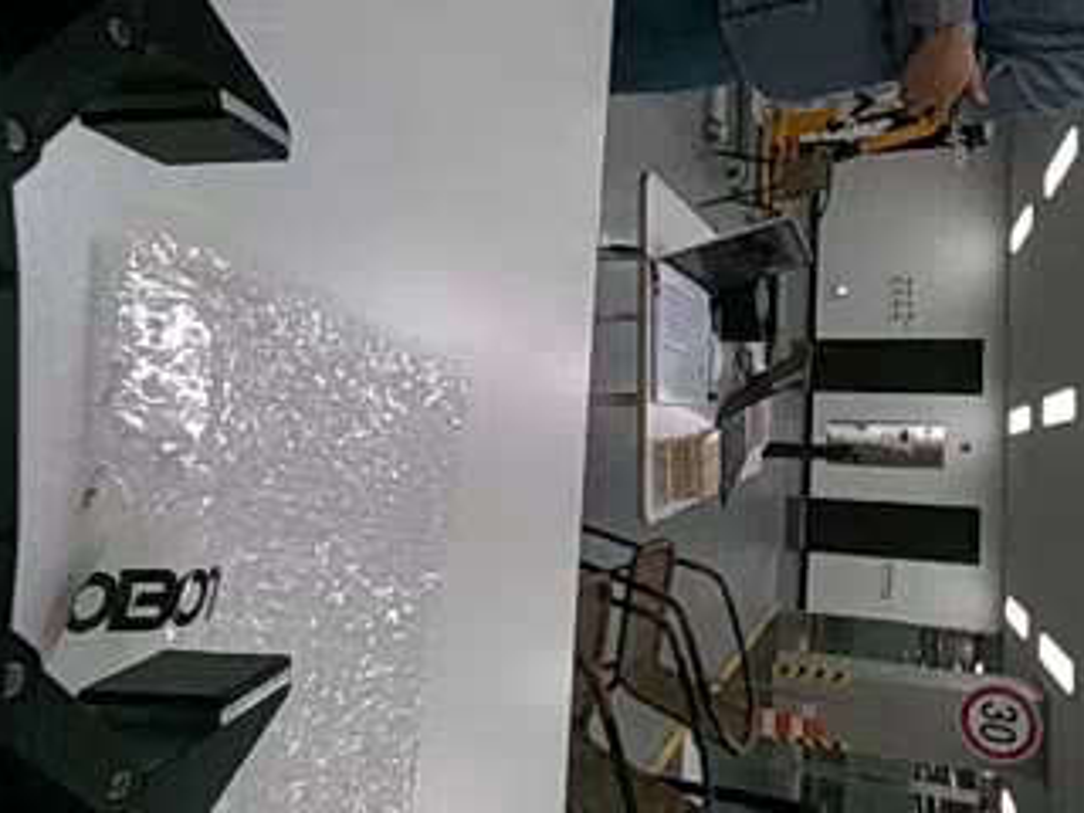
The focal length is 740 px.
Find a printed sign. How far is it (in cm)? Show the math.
Pixel: (1001, 719)
Edges: (963, 724), (1041, 724)
Size in pixels = 1041 - 963 = 78 px
Actual size: about 43.0 cm
Depth = focal length * actual size / size in pixels = 740 * 43.0 / 78 = 407.9 cm
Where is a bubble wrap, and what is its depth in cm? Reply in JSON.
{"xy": [276, 431], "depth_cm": 32.3}
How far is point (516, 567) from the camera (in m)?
0.570
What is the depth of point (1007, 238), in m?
8.689
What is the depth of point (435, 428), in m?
0.429
